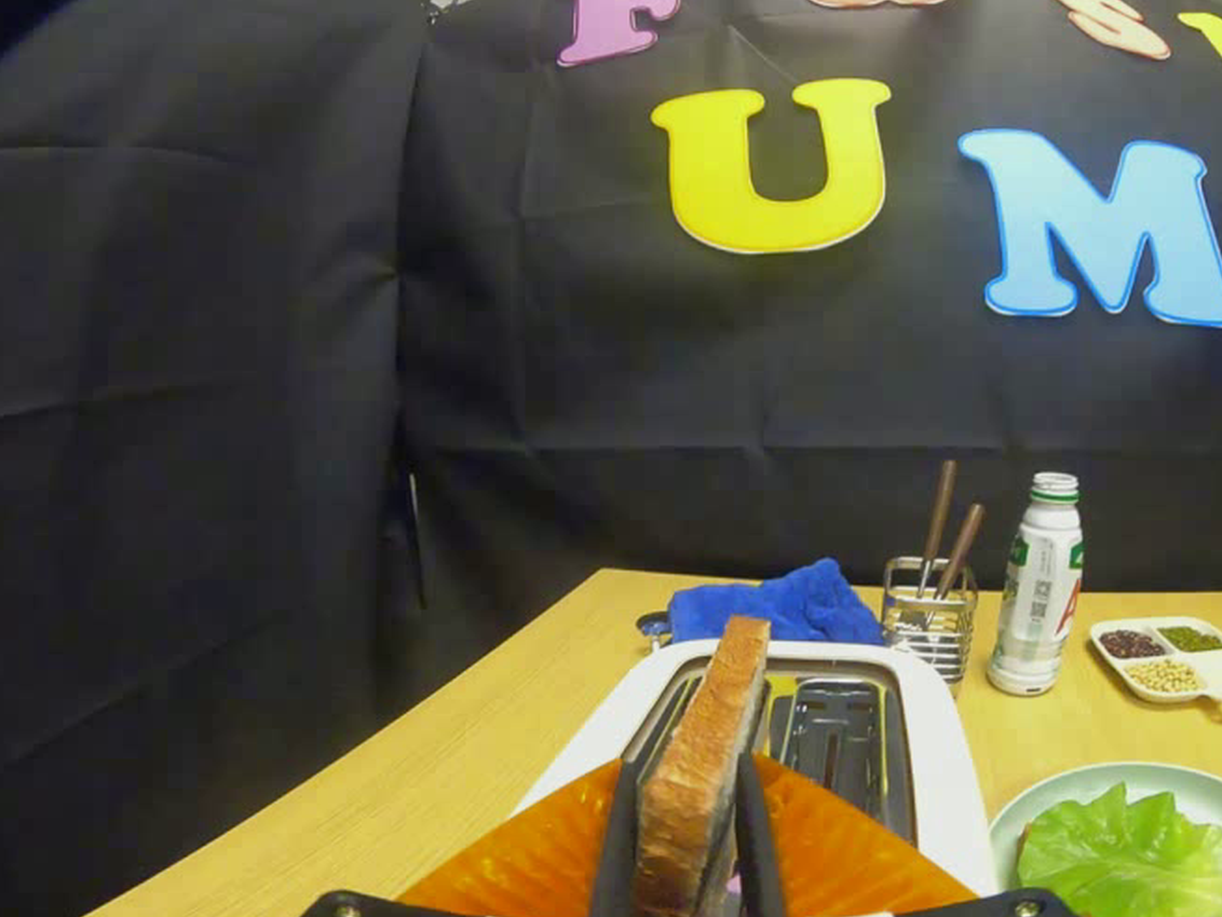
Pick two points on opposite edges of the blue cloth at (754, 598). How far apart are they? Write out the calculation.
True size ≈ 16.1 cm
Endpoints: (673, 597), (861, 601)
Size in the image = √((861 - 673)² + (601 - 597)²) = 188 px
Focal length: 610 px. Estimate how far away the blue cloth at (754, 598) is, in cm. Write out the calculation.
Depth = focal length · true size / size in the image = 610 · 16.1 / 188 = 52.2 cm
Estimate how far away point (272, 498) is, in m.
0.673
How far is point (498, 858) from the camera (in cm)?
9.0
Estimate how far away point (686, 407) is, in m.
0.755
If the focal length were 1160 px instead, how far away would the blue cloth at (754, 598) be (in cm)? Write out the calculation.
Depth = focal length · true size / size in the image = 1160 · 16.1 / 188 = 99.3 cm
